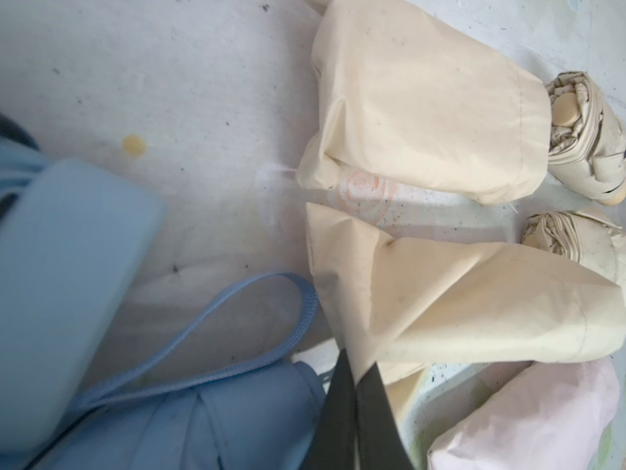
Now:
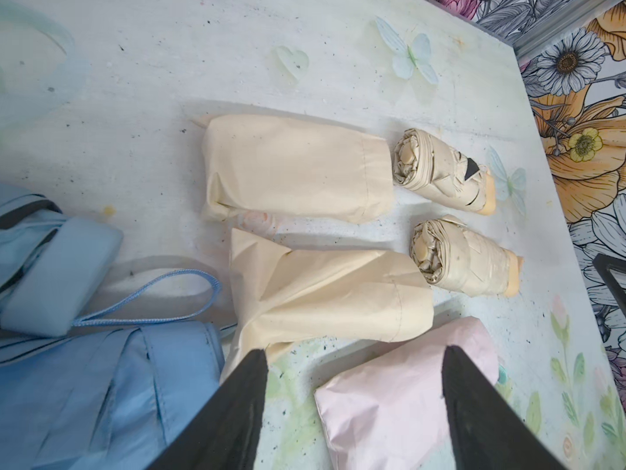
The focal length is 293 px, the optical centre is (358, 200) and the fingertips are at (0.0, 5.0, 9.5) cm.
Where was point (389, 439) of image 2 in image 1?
out of view
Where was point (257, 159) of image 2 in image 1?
[393, 83]
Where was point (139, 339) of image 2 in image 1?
[203, 425]
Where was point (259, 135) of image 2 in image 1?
[400, 39]
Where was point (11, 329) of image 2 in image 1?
out of view
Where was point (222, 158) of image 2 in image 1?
[349, 70]
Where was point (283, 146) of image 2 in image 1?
[427, 67]
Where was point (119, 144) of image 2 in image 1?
[153, 10]
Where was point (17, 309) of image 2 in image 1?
out of view
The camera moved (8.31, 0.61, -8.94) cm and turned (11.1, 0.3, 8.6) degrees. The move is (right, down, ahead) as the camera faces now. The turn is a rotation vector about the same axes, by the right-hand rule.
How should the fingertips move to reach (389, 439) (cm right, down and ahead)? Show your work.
In image 1: out of view, so can't triangulate
Depth ≈ 20.3 cm
Right of the camera ≈ 2.2 cm
Down from the camera ≈ 15.6 cm
Offset = (right, down, depth) - fingertips = (2.2, 15.6, 20.3) - (0.0, 5.0, 9.5) = (2.2, 10.6, 10.8) cm
Between the fingers? no
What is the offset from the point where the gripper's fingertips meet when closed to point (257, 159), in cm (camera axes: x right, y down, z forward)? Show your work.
In image 1: (393, 83)
Lens distortion: small
Corrected for the turn = (393, 83) rotated by (-11.1, -0.3, -8.6) degrees = (377, 141)
Disparity in x = 377 - 257 = 120 px
Pixels from centre = 377 - 358 = 19 px
Depth = (focal length · move right - pixels from centre · move ahead) / disparity = (293 · 8.31 - 19 · (-8.94)) / 120 = (2434.83 - (-169.86)) / 120 = 2604.69 / 120 = 21.7 cm
Right of the camera ≈ -7.5 cm
Down from the camera ≈ -2.8 cm
Offset = (right, down, depth) - fingertips = (-7.5, -2.8, 21.7) - (0.0, 5.0, 9.5) = (-7.5, -7.8, 12.2) cm
Between the fingers? no
